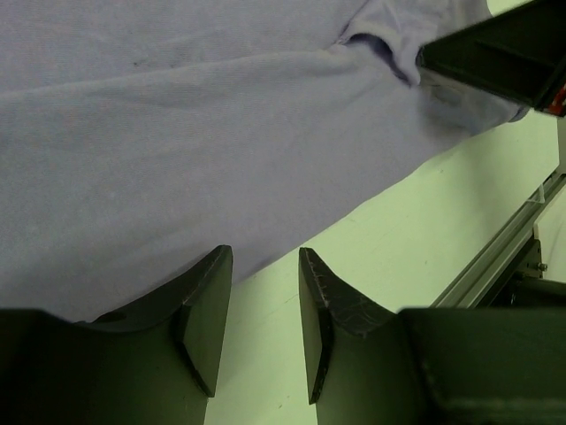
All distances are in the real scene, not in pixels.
The distance separating point (363, 24) and point (182, 181) is roughly 15.8 centimetres.
The real-world distance between point (506, 343) and point (255, 40) is approximately 18.0 centimetres.
Measured in 3D, the distance from point (74, 208) to point (205, 91) is 7.7 centimetres.
Of point (74, 208) and point (255, 40), nearest the camera position is point (74, 208).
Given point (506, 343) and point (182, 181), the farther one from the lens is point (182, 181).
In camera coordinates, point (527, 127) has a depth of 42.5 centimetres.
Of point (205, 91) and point (363, 24), the camera is closer to point (205, 91).
